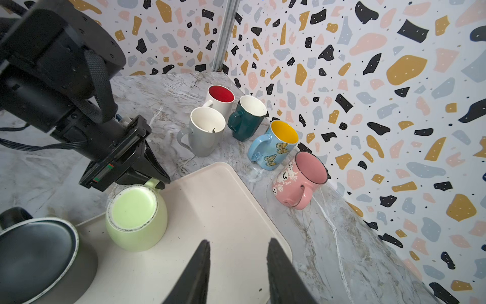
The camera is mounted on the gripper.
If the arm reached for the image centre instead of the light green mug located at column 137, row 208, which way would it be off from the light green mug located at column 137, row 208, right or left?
right
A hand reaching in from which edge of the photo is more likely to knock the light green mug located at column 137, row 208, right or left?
left
